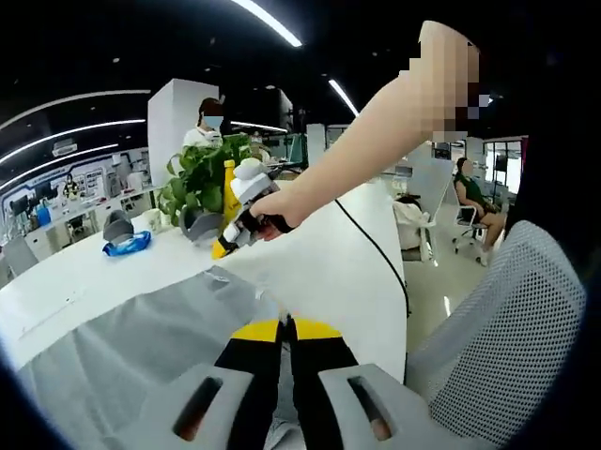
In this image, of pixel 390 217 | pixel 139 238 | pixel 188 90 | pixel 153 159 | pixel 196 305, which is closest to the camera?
pixel 196 305

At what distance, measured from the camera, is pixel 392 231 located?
532 mm

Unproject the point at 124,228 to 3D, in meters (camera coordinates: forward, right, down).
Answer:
(0.422, -0.491, 0.001)

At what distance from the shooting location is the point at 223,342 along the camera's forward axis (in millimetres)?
206

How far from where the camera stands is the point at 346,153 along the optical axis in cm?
22.2

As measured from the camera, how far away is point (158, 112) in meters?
2.532

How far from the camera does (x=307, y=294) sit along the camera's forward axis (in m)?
0.302

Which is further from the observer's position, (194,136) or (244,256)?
(194,136)

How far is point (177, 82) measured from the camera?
2.237 m

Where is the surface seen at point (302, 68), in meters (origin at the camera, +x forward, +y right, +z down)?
(2.733, 0.173, -2.874)

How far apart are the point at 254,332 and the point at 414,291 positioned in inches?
66.51

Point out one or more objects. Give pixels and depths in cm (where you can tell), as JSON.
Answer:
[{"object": "potted plant", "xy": [193, 178], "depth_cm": 51.3}, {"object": "yellow bottle", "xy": [230, 192]}, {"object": "mesh chair", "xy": [507, 346]}, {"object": "white table", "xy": [328, 272], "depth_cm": 36.2}, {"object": "grey towel", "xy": [123, 346]}]

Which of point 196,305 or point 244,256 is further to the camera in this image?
point 244,256

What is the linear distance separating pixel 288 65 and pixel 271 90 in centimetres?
106.1

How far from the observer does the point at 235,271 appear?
374mm

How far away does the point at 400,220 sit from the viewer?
820mm

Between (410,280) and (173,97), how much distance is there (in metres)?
4.049

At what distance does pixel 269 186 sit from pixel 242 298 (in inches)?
7.37
